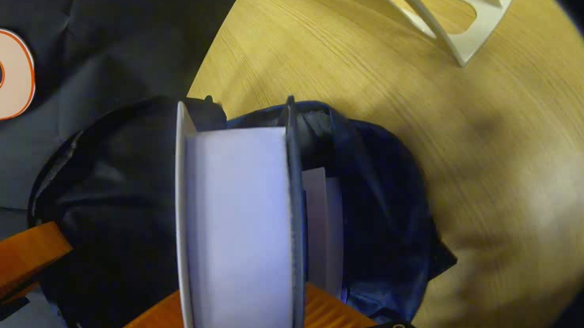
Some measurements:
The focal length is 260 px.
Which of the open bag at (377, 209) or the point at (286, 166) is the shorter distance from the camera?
point at (286, 166)
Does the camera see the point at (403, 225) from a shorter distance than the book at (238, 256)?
no
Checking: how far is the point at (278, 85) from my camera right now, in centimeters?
34.7
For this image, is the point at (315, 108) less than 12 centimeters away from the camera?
no
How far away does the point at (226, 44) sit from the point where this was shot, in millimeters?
471
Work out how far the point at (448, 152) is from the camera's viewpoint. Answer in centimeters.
18.3
